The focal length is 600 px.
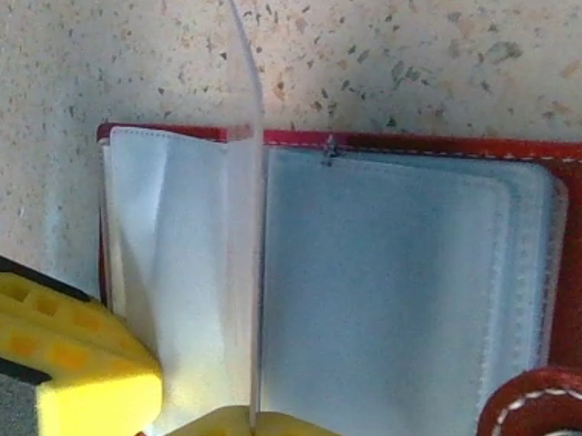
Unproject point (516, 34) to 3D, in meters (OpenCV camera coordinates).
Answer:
(0.036, -0.030, 0.099)

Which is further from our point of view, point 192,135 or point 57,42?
point 57,42

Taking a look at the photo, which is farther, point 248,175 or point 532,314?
point 248,175

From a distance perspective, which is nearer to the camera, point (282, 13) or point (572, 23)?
point (572, 23)

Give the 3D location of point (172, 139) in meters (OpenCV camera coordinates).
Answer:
(-0.031, -0.020, 0.155)

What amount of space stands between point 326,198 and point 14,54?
0.202 metres

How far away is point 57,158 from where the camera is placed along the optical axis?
0.233 m

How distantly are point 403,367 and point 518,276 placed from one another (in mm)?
29

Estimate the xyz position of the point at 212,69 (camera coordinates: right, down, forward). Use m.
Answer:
(-0.021, -0.039, 0.157)

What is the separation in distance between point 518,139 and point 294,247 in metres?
0.051

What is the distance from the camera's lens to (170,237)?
15.9 centimetres

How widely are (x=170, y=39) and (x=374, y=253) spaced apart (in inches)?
3.71

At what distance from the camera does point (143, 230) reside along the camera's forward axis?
0.167m

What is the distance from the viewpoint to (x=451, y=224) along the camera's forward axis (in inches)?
4.10

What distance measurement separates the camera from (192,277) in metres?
0.154

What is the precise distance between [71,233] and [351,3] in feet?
0.502

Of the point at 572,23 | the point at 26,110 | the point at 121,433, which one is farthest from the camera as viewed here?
the point at 26,110

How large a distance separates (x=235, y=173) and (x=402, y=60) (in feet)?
0.148

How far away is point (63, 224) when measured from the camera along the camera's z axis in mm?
233

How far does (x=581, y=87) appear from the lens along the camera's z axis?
0.093 metres

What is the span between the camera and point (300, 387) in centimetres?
13.3

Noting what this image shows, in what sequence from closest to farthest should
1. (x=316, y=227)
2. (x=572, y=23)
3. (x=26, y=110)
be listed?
1. (x=572, y=23)
2. (x=316, y=227)
3. (x=26, y=110)

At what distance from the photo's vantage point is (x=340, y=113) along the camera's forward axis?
0.127 metres
